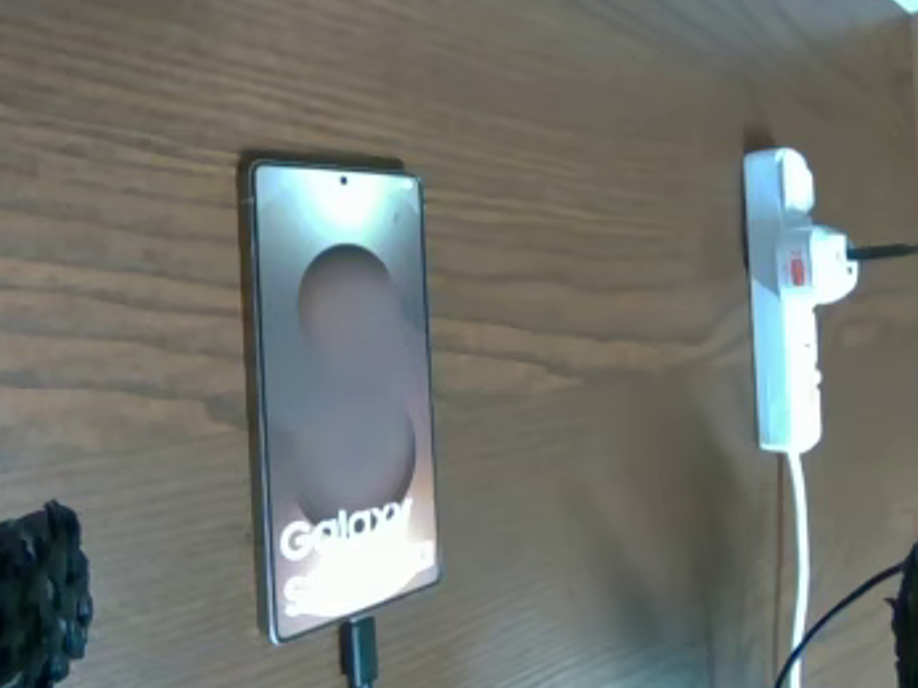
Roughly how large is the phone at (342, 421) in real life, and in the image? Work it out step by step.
Actual size: about 16.1 cm
Edges: (330, 164), (352, 616)
Apparent size = sqrt((352 - 330)^2 + (616 - 164)^2) = 453 px
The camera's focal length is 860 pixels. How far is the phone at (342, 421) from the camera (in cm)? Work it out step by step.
Depth = focal length * actual size / apparent size = 860 * 16.1 / 453 = 30.6 cm
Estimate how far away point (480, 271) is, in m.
0.381
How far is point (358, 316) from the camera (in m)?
0.315
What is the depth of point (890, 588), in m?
0.772
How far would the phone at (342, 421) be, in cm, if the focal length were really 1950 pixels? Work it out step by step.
Depth = focal length * actual size / apparent size = 1950 * 16.1 / 453 = 69.3 cm
